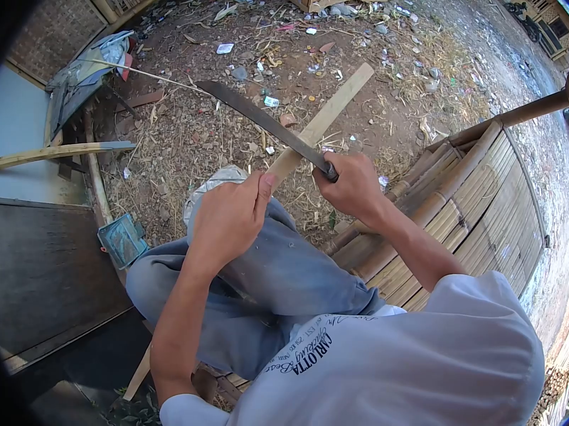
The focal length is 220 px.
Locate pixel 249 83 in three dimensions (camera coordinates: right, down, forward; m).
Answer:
(-0.243, -0.824, 1.214)

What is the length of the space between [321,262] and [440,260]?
0.190 metres

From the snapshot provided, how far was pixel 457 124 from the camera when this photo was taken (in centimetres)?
116.9

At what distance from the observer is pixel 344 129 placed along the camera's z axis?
3.959ft

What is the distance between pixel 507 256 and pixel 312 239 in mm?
984

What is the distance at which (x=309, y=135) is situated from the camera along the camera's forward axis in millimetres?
259

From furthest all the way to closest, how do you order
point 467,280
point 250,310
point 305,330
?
point 250,310
point 305,330
point 467,280

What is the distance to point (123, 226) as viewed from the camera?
1132 millimetres

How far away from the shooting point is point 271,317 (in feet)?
1.210

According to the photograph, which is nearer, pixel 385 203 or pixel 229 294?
pixel 385 203

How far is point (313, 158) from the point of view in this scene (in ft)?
0.838

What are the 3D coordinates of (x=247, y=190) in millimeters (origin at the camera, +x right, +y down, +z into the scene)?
(-39, -24, 229)

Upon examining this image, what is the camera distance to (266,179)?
24.9cm

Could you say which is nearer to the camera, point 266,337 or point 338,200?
point 338,200

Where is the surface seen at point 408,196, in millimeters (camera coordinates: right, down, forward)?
(590, -78, 925)

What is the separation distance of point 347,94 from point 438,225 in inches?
19.92

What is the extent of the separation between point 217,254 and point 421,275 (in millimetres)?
302

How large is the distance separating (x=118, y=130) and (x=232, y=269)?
1.666 metres

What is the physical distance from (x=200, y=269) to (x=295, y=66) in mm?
1450

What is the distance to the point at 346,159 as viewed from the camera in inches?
10.32

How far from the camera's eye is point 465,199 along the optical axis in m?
0.533

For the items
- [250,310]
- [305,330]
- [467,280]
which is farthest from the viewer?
[250,310]

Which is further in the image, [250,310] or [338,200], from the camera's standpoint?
[250,310]
